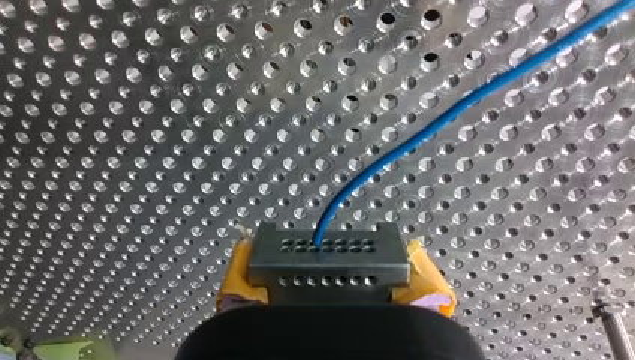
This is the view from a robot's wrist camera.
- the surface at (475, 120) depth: 23.4 cm.
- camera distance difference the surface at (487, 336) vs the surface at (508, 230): 6.8 cm.
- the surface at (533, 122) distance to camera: 22.9 cm.
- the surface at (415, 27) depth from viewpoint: 21.1 cm.
